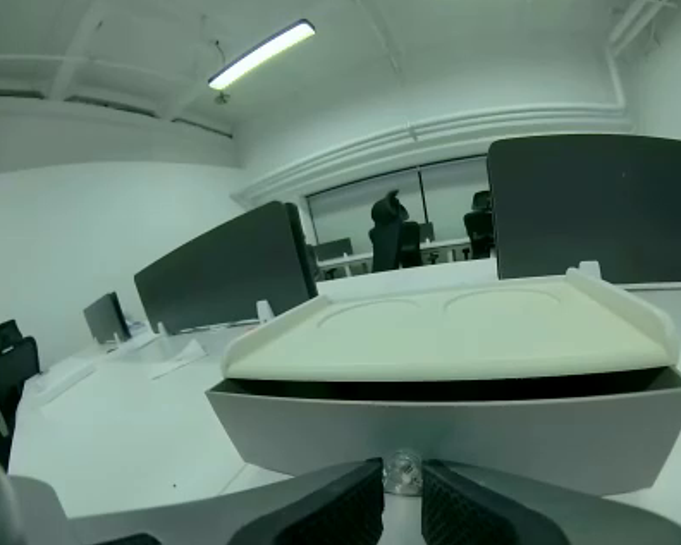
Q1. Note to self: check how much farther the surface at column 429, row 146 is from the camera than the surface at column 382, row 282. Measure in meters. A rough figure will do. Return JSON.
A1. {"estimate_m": 2.3}

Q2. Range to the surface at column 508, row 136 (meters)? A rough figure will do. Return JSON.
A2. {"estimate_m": 2.8}

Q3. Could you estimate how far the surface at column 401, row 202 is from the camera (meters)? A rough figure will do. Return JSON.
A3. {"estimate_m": 3.9}

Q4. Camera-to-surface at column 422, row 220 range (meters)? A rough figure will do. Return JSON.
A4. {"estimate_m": 3.8}

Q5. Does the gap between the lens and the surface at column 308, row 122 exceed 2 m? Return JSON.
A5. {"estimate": true}

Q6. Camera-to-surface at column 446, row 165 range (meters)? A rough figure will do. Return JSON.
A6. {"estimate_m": 3.5}

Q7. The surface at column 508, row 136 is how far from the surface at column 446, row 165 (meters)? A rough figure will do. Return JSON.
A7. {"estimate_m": 0.9}

